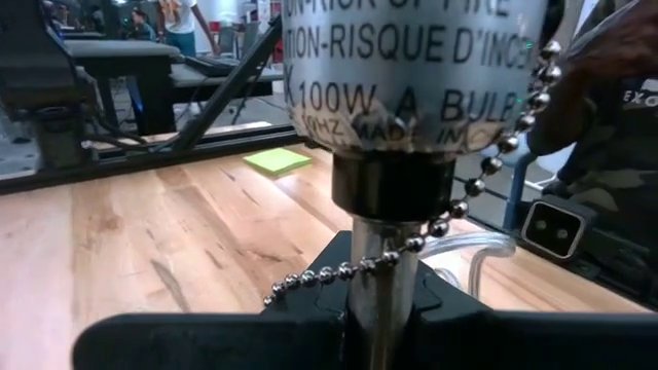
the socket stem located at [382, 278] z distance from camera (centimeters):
6
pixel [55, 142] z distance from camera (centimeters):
38
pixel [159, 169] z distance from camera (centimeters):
42
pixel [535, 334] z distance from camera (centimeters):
3
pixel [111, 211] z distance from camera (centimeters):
33
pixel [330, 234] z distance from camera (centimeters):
31
